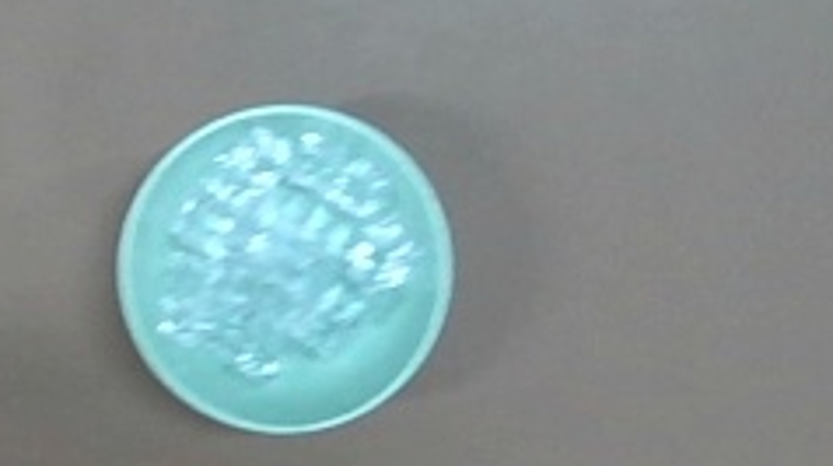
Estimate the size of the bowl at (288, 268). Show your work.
Real size ≈ 13.7 cm
Edge pixels: (117, 269), (453, 269)
Size in pixels = 453 − 117 = 336 px
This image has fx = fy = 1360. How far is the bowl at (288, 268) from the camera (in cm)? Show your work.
Depth = focal length × real size / size in pixels = 1360 × 13.7 / 336 = 55.5 cm
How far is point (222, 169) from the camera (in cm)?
56.4
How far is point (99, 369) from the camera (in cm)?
61.8
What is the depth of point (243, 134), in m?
0.555
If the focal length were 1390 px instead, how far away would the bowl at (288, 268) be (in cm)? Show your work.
Depth = focal length × real size / size in pixels = 1390 × 13.7 / 336 = 56.7 cm
